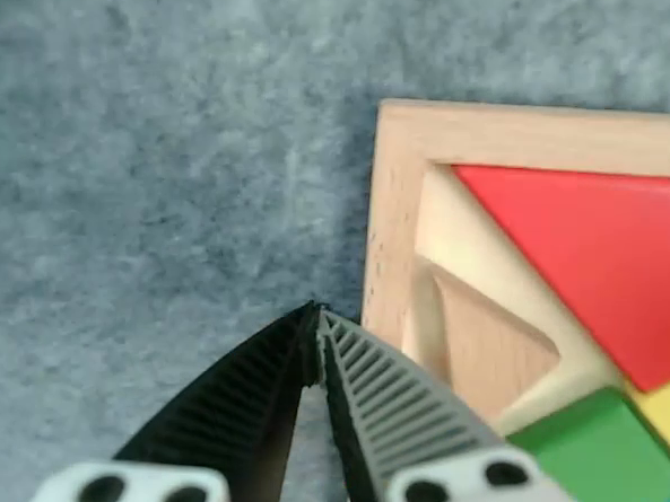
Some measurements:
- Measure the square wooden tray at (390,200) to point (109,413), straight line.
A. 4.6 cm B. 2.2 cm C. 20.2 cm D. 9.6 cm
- D. 9.6 cm
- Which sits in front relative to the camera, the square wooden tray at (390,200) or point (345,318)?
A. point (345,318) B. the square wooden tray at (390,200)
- B. the square wooden tray at (390,200)
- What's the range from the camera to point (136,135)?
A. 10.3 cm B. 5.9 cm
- A. 10.3 cm
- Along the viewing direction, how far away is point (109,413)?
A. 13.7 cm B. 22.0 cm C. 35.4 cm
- A. 13.7 cm
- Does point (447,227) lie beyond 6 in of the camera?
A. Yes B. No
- B. No
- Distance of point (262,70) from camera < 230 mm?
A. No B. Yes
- B. Yes
